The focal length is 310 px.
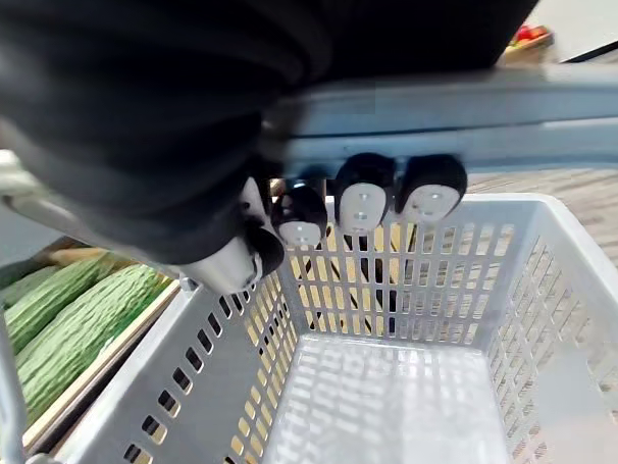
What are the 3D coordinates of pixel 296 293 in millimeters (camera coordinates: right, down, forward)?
(-15, 72, 359)

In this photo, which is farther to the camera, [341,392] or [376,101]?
[341,392]

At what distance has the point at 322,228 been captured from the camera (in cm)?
9.0

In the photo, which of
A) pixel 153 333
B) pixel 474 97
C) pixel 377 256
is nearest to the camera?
pixel 474 97

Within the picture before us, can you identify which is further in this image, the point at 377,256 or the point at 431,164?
the point at 377,256

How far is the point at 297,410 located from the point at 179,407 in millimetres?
170

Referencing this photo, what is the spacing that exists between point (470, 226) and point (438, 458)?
21.1 centimetres

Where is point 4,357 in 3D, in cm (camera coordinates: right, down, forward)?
(-10.6, 4.4, 10.2)

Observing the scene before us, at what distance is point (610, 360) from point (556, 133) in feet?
0.440

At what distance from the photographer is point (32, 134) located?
0.144 ft

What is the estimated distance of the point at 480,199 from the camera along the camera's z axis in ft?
0.851

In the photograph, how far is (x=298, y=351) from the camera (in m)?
0.375

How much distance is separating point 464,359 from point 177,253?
35.9cm

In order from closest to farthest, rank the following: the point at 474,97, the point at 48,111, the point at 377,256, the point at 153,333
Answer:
1. the point at 48,111
2. the point at 474,97
3. the point at 153,333
4. the point at 377,256

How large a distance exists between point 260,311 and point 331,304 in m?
0.114

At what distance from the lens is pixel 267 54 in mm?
52

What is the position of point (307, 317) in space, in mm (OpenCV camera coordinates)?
(-2, 109, 386)

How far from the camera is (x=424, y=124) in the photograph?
0.237 feet

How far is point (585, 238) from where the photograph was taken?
0.647ft

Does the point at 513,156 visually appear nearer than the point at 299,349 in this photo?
Yes

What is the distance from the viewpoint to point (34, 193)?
0.285ft

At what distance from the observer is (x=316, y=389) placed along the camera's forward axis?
0.338 m

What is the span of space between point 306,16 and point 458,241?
0.881 ft
